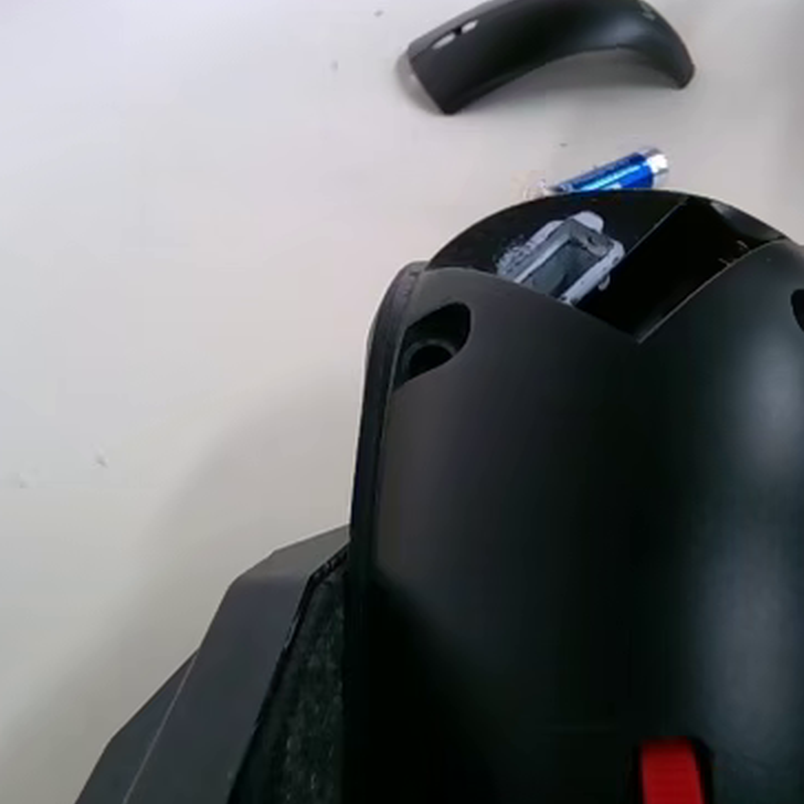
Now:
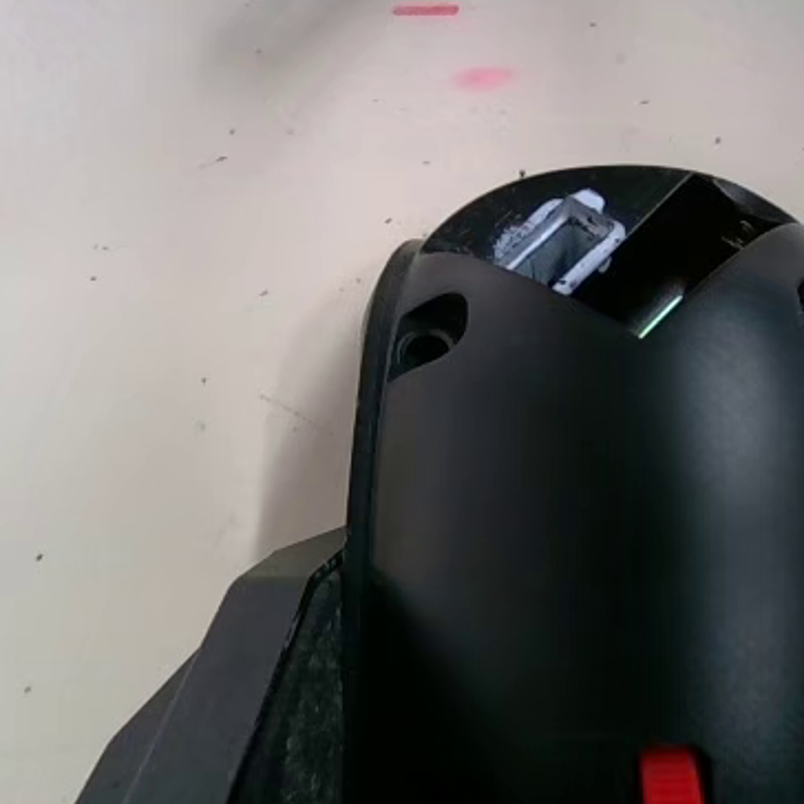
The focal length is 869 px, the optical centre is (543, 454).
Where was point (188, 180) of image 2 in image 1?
hidden
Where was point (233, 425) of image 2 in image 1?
hidden
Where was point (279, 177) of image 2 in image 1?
hidden
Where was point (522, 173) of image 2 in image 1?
hidden
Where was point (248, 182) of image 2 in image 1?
hidden
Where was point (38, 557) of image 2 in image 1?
hidden
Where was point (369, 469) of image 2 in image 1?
on the gripper
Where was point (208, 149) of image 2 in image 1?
hidden
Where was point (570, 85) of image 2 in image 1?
hidden
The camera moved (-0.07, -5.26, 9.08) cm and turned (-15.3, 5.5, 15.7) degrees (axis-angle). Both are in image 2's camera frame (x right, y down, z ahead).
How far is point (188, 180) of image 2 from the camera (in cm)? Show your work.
Same point in image 1: hidden, so can't triangulate
Estimated depth: about 13.4 cm
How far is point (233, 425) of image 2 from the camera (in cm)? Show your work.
Same point in image 1: hidden, so can't triangulate
Estimated depth: about 11.4 cm
